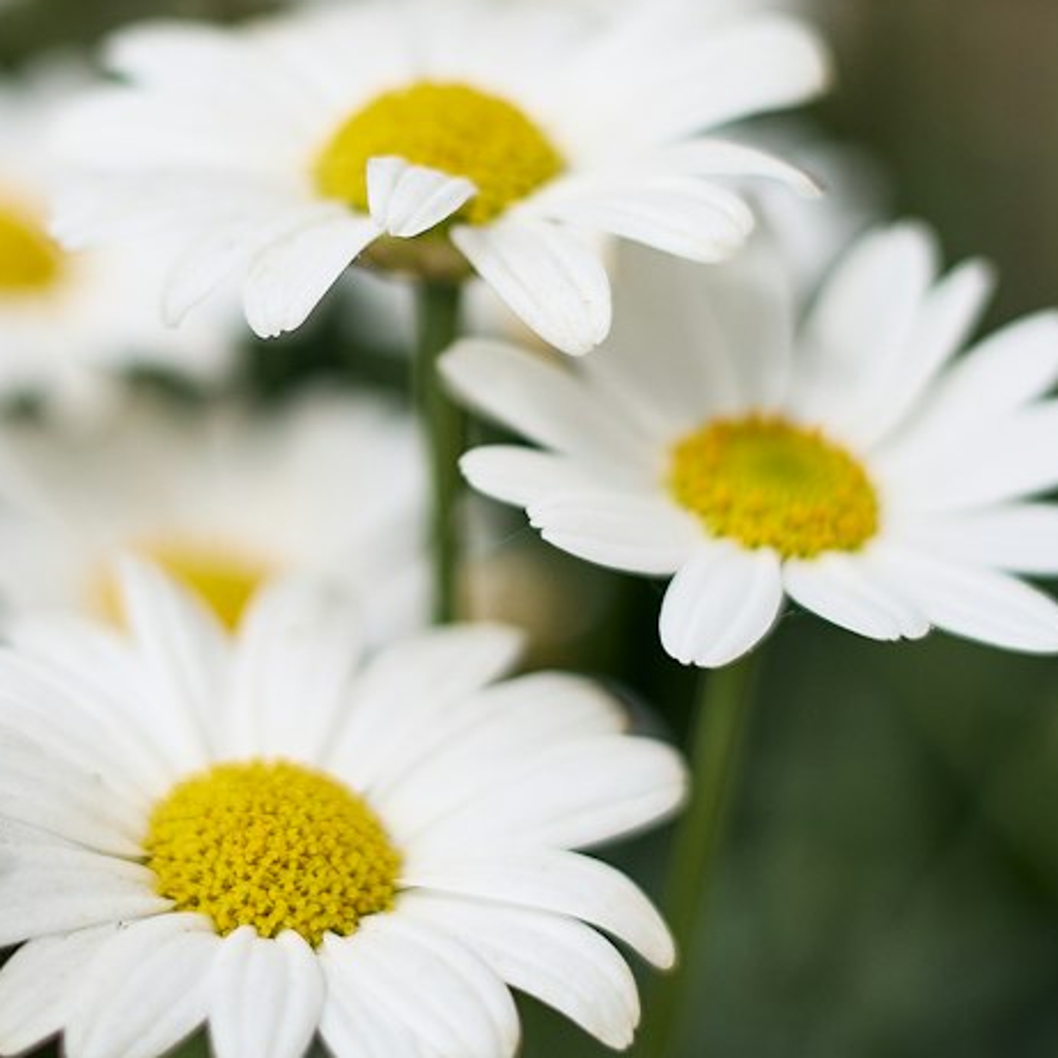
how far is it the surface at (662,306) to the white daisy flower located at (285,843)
2 inches
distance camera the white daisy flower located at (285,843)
11 inches
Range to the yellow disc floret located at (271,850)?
11 inches
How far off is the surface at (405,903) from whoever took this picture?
11 inches
